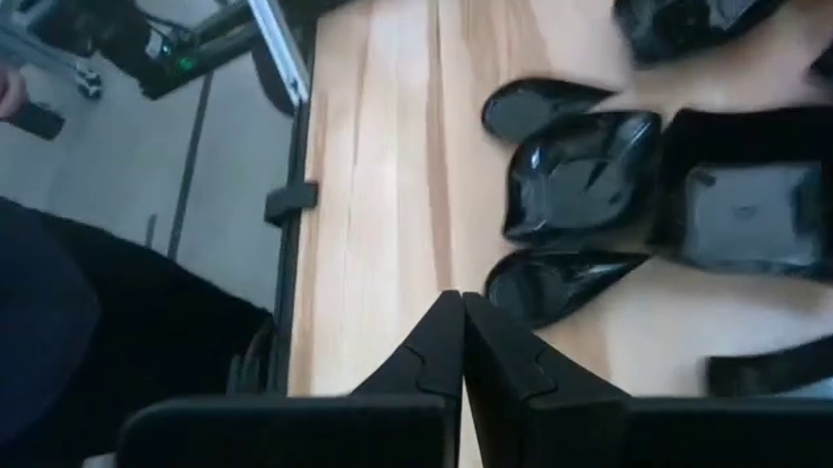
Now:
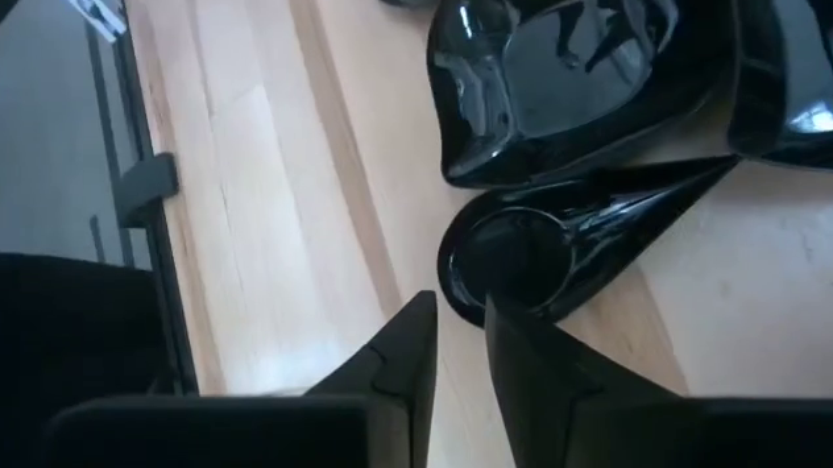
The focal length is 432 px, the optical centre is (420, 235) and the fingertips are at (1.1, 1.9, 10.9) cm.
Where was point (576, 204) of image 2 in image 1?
[570, 265]
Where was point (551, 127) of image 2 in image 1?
[566, 223]
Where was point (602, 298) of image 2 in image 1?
[576, 319]
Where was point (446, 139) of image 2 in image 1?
[508, 215]
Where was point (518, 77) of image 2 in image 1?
[554, 192]
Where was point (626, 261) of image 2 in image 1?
[586, 300]
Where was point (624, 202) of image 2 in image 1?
[593, 268]
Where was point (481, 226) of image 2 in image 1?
[516, 267]
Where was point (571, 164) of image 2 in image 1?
[575, 239]
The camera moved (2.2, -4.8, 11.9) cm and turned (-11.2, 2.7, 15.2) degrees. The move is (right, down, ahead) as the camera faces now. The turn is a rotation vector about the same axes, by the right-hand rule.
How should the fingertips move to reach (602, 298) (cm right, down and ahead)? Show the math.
Match in image 1: (576, 319)
Lens distortion: small
With the camera's turn undone = (576, 319) rotated by (11.2, -2.7, -15.2) degrees = (557, 194)
Shift in y = 194 - 298 = -104 px
Pixels from centre = 194 - 235 = -41 px
Depth = (focal length * move down - pixels from centre * move ahead) / shift = (432 * (-4.8) - (-41) * 11.9) / (-104) = (-2073.6 - (-487.9)) / (-104) = -1585.7 / (-104) = 15.2 cm
Right of the camera = (x - centre x) * depth / focal length = (602 - 420) * 15.2 / 432 = 6.4 cm
Down from the camera = (y - centre y) * depth / focal length = (298 - 235) * 15.2 / 432 = 2.2 cm
From the fingertips = (right, down, depth) - fingertips = (6.4, 2.2, 15.2) - (1.1, 1.9, 10.9) = (5.3, 0.3, 4.3) cm
Is that point where the fingertips would close? no
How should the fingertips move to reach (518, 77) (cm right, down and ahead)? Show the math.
Match in image 1: (554, 192)
Lens distortion: small
With the camera's turn undone = (554, 192) rotated by (11.2, -2.7, -15.2) degrees = (510, 73)
Shift in x = 510 - 518 = -8 px, too small to triangulate
Depth by eye: about 13.2 cm
Right of the camera = (x - centre x) * depth / focal length = (518 - 420) * 13.2 / 432 = 3.0 cm
Down from the camera = (y - centre y) * depth / focal length = (77 - 235) * 13.2 / 432 = -4.8 cm
From the fingertips = (right, down, depth) - fingertips = (3.0, -4.8, 13.2) - (1.1, 1.9, 10.9) = (1.9, -6.7, 2.3) cm
Is that point where the fingertips would close? no
